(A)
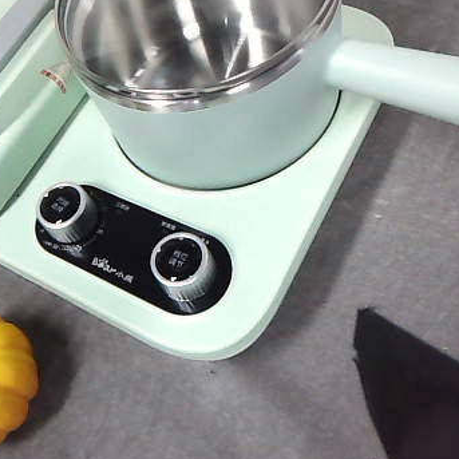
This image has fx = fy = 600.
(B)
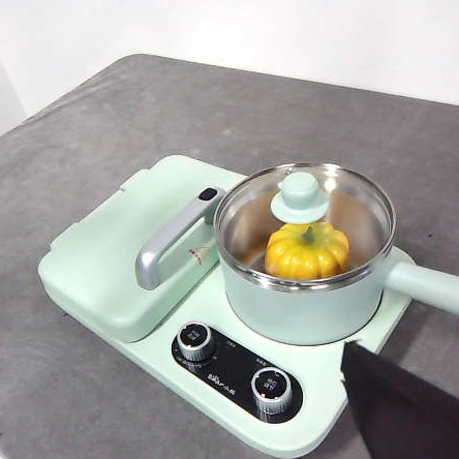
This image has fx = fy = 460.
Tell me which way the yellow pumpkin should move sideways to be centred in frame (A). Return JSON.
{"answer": "right"}
